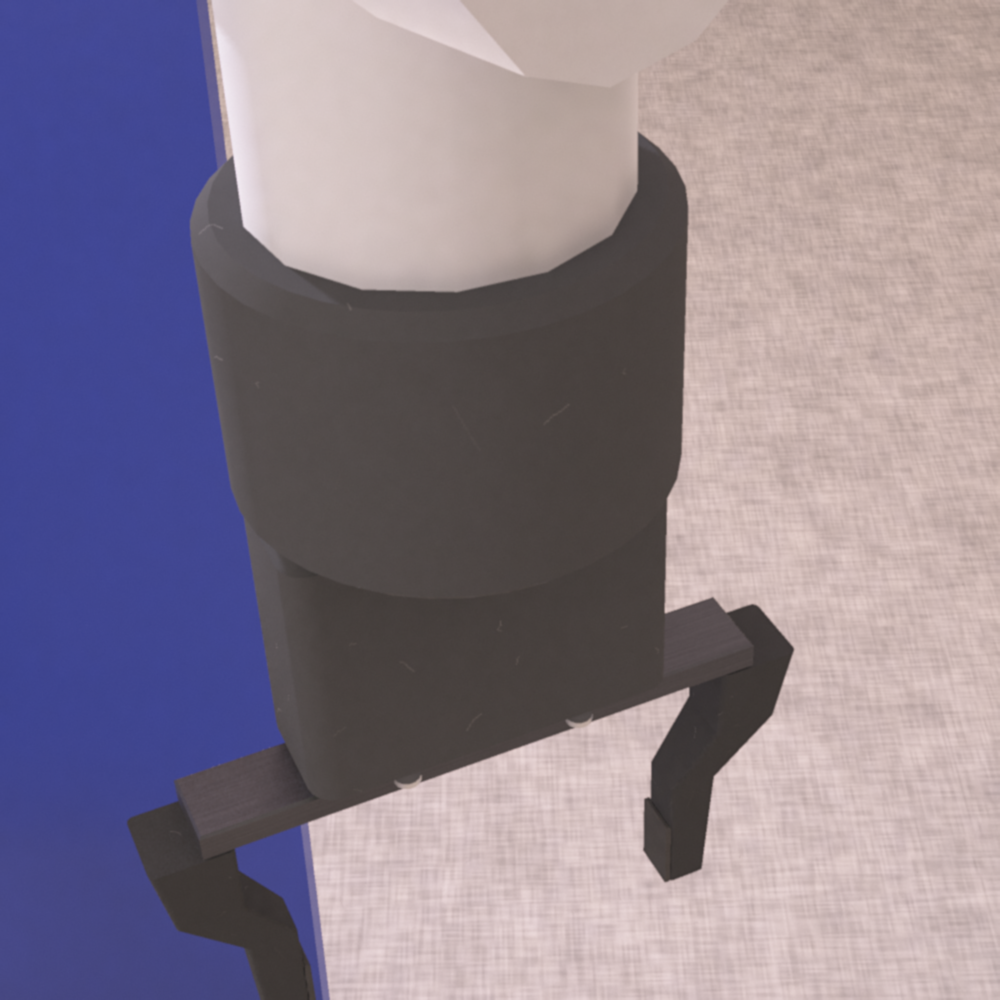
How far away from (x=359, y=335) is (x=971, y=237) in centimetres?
266.2

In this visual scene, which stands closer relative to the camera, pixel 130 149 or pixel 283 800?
pixel 283 800

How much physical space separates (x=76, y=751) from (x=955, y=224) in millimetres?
2297

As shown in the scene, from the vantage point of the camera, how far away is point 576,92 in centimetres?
24.7

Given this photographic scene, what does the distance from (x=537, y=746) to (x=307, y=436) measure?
175.4cm

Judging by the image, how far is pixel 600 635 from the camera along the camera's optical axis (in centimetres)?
33.0

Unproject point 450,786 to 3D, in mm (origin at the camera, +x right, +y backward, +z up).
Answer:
(-52, -1957, -299)

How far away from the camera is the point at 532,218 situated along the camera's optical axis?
0.253m

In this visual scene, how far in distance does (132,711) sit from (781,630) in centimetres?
147.3

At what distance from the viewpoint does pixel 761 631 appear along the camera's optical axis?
0.369m

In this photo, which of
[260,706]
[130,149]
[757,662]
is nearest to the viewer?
[757,662]

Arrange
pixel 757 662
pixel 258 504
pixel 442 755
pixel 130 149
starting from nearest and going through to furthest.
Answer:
1. pixel 258 504
2. pixel 442 755
3. pixel 757 662
4. pixel 130 149

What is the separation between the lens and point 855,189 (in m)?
2.906

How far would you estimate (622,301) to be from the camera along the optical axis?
0.854ft

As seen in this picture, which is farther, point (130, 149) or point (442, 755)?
point (130, 149)

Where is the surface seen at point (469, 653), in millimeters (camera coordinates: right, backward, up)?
(-5, -319, -26)

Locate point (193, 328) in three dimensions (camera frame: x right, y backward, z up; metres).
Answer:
(-0.102, -0.624, 0.057)

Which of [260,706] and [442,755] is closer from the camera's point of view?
[442,755]

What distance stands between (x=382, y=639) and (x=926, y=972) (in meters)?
1.572

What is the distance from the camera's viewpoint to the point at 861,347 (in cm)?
257.1

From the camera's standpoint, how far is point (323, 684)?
309mm

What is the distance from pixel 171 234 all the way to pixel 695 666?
0.308 metres

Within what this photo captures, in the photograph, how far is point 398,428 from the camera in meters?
0.261
